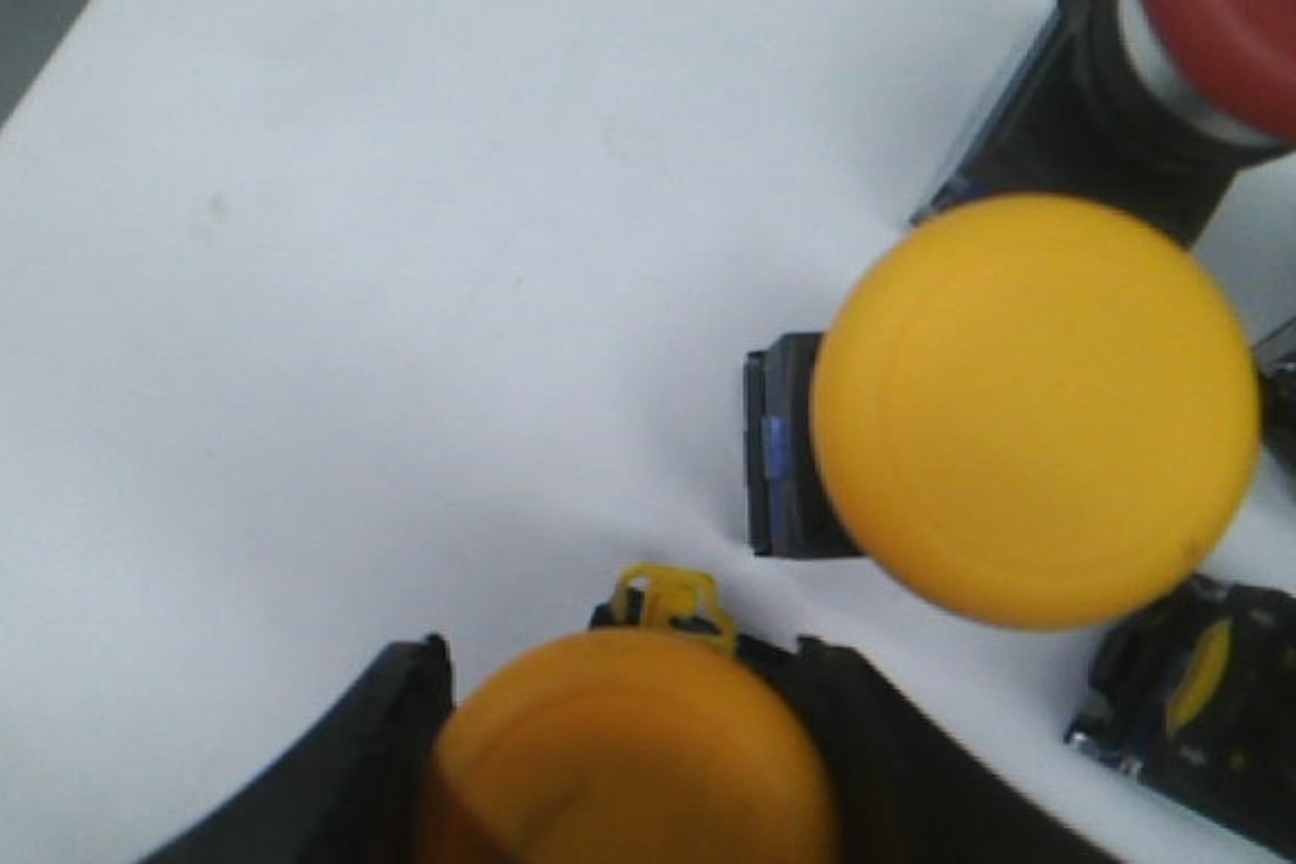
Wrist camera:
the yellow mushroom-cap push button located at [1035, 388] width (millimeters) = 38
